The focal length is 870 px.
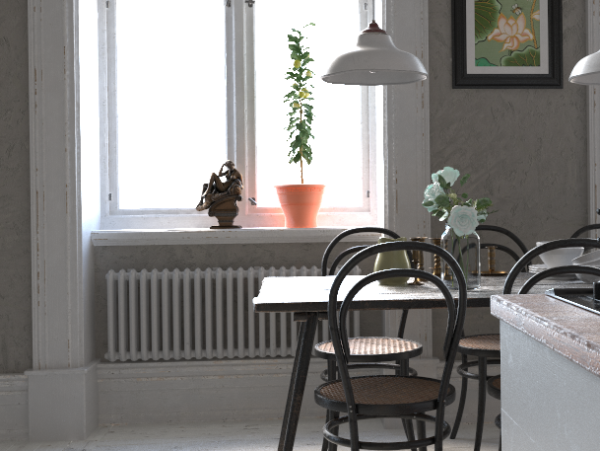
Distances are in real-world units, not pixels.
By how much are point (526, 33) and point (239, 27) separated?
139 centimetres

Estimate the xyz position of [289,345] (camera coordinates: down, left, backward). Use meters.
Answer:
(0.57, 0.05, -4.20)

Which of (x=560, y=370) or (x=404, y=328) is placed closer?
(x=560, y=370)

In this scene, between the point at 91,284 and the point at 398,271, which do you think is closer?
the point at 398,271

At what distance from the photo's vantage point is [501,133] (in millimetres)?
3960

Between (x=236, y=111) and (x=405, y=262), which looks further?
(x=236, y=111)

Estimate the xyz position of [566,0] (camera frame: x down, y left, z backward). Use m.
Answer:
(-1.04, -1.23, -3.94)

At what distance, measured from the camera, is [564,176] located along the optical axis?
3.96m

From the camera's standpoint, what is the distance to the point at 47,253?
13.0 feet

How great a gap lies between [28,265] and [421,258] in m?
1.81

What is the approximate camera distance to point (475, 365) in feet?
12.1

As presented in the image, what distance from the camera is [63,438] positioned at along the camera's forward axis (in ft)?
12.9

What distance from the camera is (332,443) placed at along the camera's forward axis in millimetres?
2815

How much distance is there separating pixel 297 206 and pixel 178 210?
0.62m

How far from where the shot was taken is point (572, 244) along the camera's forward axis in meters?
2.36

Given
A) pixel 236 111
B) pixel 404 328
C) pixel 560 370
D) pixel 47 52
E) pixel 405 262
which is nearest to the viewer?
pixel 560 370

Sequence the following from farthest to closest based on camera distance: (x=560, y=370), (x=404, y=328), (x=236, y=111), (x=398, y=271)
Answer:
(x=236, y=111)
(x=404, y=328)
(x=398, y=271)
(x=560, y=370)

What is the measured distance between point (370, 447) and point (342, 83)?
1.34m

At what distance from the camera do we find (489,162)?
3961mm

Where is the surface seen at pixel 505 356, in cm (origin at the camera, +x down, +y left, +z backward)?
(23, -35, -148)

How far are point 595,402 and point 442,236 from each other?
1.89 metres

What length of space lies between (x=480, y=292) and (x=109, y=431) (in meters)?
2.06

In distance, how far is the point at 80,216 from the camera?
13.0 ft
